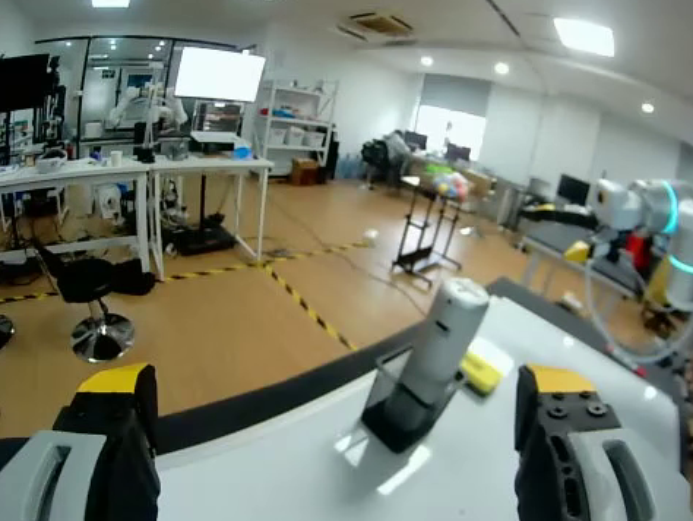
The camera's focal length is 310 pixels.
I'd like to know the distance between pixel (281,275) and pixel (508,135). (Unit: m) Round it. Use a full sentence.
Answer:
The direct distance between pixel (281,275) and pixel (508,135) works out to 4.21 m.
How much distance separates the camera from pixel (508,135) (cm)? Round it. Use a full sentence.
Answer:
From where the picture was taken, pixel (508,135) is about 418 cm away.
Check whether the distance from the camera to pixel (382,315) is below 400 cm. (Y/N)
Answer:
Y.
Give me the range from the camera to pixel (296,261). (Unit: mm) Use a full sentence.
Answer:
Pixel (296,261) appears at a camera distance of 2365 mm.
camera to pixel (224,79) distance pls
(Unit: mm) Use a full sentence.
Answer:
The distance between the lens and pixel (224,79) is 1713 mm.
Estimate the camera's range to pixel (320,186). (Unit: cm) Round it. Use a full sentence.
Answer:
From where the picture was taken, pixel (320,186) is about 462 cm away.
